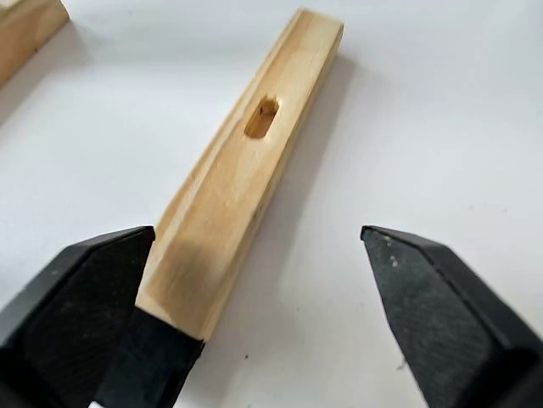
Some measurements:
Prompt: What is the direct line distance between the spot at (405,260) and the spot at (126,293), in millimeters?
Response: 84

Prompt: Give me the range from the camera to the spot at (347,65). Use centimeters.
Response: 18.6

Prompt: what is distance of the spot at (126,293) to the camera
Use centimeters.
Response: 8.1

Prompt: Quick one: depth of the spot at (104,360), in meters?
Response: 0.072

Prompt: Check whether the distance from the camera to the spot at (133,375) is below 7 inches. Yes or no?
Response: yes

